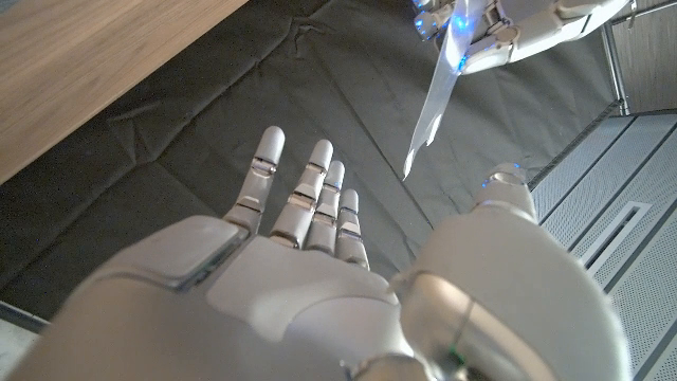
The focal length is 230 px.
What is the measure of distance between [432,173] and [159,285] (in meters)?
0.677

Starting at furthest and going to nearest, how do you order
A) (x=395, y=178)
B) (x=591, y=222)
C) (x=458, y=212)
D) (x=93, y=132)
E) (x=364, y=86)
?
(x=591, y=222)
(x=458, y=212)
(x=395, y=178)
(x=364, y=86)
(x=93, y=132)

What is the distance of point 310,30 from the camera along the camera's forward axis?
1.670 feet

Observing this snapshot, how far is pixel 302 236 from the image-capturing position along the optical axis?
0.106 metres

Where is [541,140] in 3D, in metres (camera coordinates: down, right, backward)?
(-0.172, 0.629, -0.745)

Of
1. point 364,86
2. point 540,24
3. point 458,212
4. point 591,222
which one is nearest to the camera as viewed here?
point 540,24

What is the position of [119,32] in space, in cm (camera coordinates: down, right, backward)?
(-18.9, -27.4, -28.8)

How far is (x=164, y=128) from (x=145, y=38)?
156 millimetres

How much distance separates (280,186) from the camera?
0.533m

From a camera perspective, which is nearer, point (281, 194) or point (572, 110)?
point (281, 194)

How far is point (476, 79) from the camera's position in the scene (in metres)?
0.649

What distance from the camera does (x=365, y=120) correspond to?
0.572 metres

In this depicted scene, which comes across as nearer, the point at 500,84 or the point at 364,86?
the point at 364,86

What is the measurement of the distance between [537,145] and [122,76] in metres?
1.033

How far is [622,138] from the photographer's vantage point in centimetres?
131.4

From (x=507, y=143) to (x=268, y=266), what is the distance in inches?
33.19

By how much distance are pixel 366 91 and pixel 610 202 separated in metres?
1.486

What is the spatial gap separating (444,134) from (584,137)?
1.780 ft

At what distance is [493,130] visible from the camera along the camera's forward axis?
689 millimetres

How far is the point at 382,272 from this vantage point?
0.688 m

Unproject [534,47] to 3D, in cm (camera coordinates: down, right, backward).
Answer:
(-9.5, 13.0, -15.9)

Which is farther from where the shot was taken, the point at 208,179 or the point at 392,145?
the point at 392,145

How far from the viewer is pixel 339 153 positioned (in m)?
0.564
